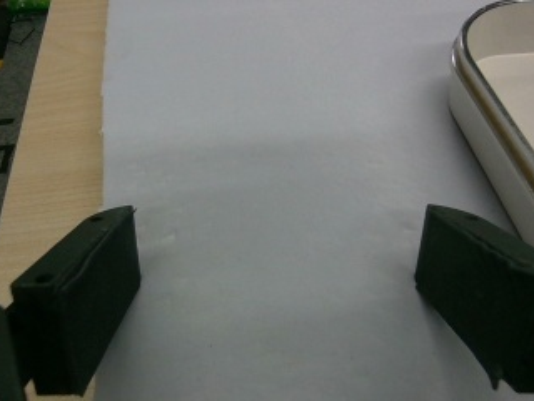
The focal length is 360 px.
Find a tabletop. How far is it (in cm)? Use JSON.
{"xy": [272, 126], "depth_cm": 13.7}
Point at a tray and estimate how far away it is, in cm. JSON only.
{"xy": [519, 157], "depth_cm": 9.8}
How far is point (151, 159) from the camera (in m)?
0.130
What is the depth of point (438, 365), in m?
0.094
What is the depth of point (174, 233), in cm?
11.5
